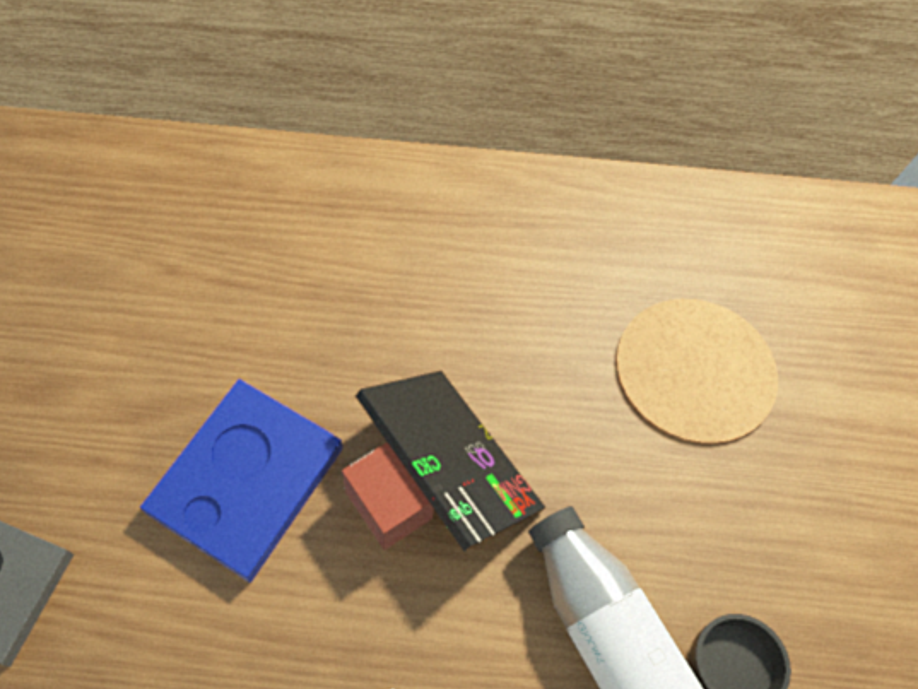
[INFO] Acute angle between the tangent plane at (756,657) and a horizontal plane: 1 deg
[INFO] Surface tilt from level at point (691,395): 0 deg
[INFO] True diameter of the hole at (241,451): 0.036 metres
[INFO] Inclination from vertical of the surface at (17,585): 90 deg
